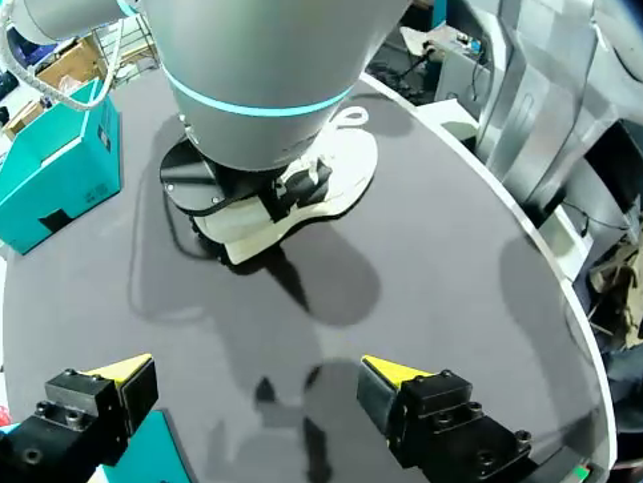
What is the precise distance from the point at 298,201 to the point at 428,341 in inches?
9.29

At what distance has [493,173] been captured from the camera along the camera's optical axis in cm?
70.8

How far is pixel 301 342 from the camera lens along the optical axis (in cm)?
30.9

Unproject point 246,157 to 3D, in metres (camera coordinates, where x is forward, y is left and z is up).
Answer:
(0.148, 0.040, 0.047)

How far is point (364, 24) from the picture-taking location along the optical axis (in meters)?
0.069

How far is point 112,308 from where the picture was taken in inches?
12.30

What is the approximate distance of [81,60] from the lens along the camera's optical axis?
172.0cm

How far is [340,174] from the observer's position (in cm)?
37.9

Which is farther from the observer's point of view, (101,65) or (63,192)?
(101,65)

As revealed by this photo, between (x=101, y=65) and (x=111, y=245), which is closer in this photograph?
(x=111, y=245)

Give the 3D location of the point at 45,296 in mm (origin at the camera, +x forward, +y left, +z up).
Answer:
(308, 475, -91)

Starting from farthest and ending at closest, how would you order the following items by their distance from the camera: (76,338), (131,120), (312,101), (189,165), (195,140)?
(131,120), (76,338), (189,165), (195,140), (312,101)

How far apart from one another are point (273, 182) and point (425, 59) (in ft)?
7.405

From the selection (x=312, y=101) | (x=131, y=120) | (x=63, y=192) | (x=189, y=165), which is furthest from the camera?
(x=131, y=120)

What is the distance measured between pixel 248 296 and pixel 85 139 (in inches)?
14.97

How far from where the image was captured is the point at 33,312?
289 mm

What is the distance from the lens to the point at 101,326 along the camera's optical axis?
29.6 cm

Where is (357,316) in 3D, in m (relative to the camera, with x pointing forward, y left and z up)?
(0.328, -0.045, -0.088)

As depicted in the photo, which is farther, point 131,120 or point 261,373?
point 131,120

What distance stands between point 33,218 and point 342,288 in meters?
0.570

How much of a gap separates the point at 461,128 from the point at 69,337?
1256 millimetres

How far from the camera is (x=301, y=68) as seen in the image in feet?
0.267

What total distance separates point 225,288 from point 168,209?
179mm
